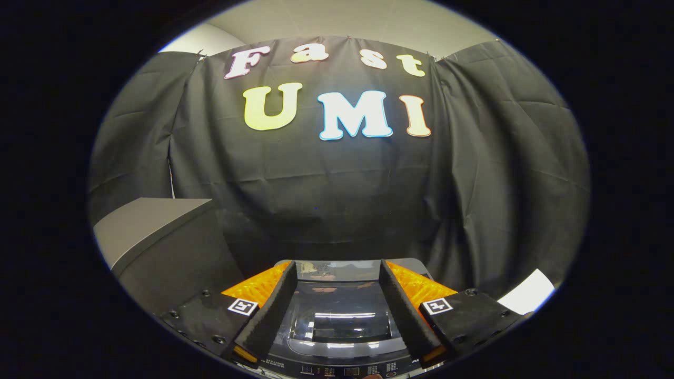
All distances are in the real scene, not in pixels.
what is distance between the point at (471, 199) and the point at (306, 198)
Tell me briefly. ~0.843 metres
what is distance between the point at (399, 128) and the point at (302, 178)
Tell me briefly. ~0.590 metres
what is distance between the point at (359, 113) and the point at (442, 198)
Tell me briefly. ~0.716 metres
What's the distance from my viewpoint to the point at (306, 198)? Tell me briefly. 0.832 metres.
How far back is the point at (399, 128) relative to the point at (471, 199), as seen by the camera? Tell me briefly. 0.113 metres farther.
